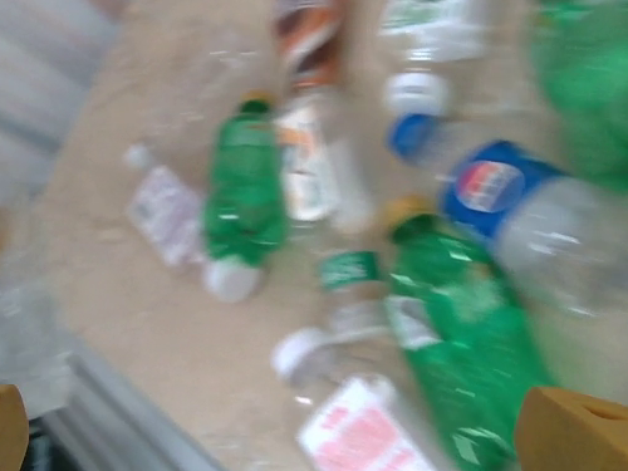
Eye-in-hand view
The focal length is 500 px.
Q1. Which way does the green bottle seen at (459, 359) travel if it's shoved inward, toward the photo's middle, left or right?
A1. left

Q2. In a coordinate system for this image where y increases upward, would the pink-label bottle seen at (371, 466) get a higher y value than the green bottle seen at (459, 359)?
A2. no

